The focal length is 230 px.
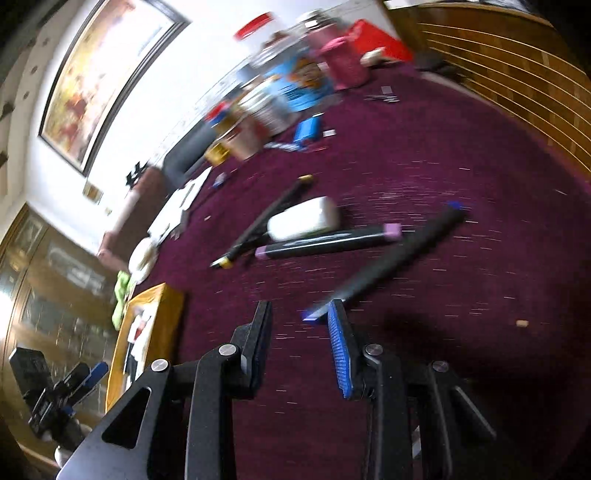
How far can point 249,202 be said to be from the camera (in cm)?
33.3

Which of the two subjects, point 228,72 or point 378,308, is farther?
point 228,72

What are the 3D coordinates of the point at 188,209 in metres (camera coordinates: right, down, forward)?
(-0.272, -0.101, 0.523)

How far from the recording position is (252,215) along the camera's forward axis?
308mm

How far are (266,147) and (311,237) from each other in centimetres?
29.1

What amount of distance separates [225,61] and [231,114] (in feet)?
4.558

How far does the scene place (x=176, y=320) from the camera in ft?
0.930

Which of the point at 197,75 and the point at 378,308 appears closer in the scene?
the point at 378,308

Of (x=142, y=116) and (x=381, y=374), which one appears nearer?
(x=381, y=374)

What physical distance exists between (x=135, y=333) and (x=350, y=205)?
418mm

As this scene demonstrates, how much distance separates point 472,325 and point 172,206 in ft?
2.511

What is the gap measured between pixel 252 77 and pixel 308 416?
58.5cm

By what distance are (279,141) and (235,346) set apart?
15.17 inches

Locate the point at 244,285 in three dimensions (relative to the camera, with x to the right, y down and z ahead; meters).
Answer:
(-0.057, 0.039, 0.243)

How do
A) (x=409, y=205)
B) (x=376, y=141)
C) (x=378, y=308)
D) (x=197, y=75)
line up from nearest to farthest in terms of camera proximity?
(x=378, y=308) < (x=409, y=205) < (x=376, y=141) < (x=197, y=75)

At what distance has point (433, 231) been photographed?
13.8cm

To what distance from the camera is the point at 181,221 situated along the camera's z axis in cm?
46.3

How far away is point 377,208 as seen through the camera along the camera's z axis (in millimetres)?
187

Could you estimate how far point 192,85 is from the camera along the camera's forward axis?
1.237m

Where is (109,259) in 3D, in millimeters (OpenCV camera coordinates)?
(-1265, 66, 1146)

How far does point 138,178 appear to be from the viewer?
1.552 meters

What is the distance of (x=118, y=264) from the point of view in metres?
1.185

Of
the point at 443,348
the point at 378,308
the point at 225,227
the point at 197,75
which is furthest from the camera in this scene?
the point at 197,75
